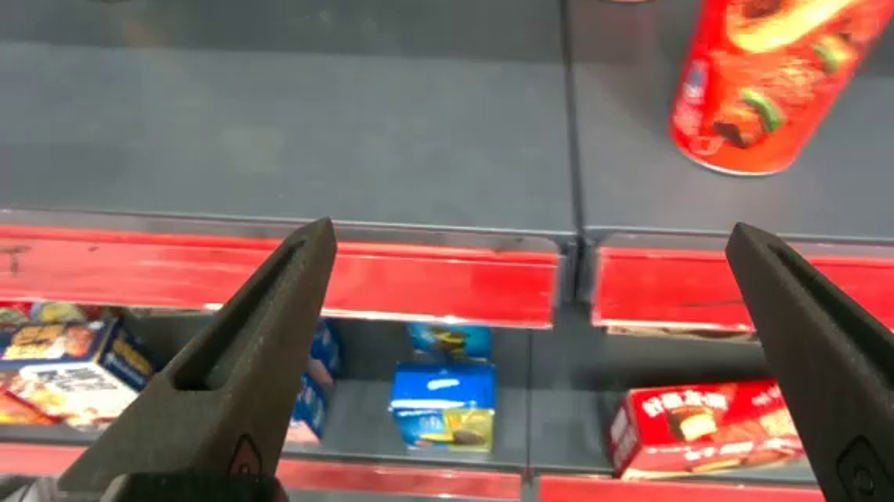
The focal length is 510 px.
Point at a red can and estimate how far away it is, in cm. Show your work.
Position in the image: (777, 66)
Opposite edges: (696, 36), (849, 80)
Span in the image = sqrt((849 - 696)^2 + (80 - 36)^2) = 159 px
True span ≈ 6.5 cm
Distance = focal length * true span / span in the image = 510 * 6.5 / 159 = 20.8 cm
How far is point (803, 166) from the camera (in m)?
0.251
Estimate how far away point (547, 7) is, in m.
0.351
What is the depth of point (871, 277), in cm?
22.7
